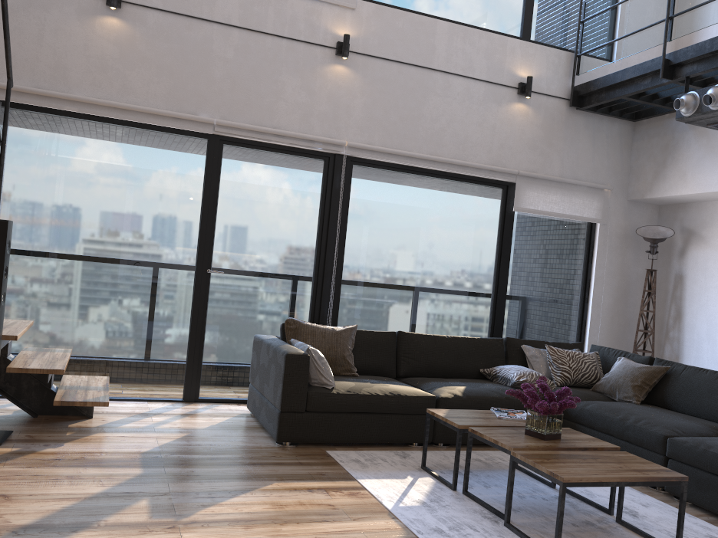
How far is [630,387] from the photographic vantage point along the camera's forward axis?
4.87 meters

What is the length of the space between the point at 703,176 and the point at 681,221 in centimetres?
77

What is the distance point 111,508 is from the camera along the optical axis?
9.50 ft

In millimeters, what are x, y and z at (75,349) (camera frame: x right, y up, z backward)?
(-2041, -583, -4904)

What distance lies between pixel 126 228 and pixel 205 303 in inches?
31.3

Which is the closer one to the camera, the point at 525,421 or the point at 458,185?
the point at 525,421

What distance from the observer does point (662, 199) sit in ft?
20.5

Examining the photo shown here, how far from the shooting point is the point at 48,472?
129 inches

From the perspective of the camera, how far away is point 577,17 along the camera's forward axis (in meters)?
6.31

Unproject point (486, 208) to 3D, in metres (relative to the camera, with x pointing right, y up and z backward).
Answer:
(1.14, 0.54, -6.05)

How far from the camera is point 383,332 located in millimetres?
5173

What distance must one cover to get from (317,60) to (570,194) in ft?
8.54

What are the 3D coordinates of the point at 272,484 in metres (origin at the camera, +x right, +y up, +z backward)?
(-0.43, -1.09, -3.41)

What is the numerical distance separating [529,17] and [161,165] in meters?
3.50

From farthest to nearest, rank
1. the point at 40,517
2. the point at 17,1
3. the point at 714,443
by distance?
the point at 17,1 → the point at 714,443 → the point at 40,517

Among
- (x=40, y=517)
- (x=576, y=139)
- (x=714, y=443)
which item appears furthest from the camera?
(x=576, y=139)

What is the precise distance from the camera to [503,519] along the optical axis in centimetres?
320

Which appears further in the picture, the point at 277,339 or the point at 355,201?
the point at 355,201

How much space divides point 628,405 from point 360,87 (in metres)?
3.15

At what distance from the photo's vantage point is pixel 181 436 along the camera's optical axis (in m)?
4.17

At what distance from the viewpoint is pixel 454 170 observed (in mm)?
5824

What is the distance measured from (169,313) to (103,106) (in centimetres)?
157

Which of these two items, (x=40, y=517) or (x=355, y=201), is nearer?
(x=40, y=517)
